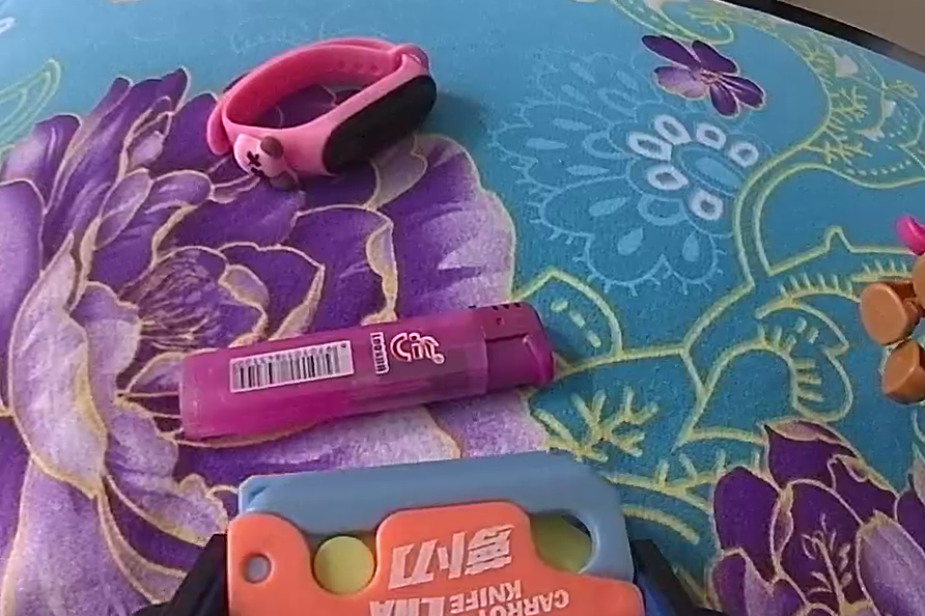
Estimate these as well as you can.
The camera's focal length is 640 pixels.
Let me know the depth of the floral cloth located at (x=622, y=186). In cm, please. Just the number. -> 17.0
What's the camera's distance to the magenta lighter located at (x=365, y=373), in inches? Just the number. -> 5.2
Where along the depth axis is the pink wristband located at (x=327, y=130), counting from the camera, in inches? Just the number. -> 6.2
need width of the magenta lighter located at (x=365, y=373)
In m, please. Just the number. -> 0.019
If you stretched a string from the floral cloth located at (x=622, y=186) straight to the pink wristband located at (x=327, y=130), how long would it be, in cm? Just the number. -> 8.4
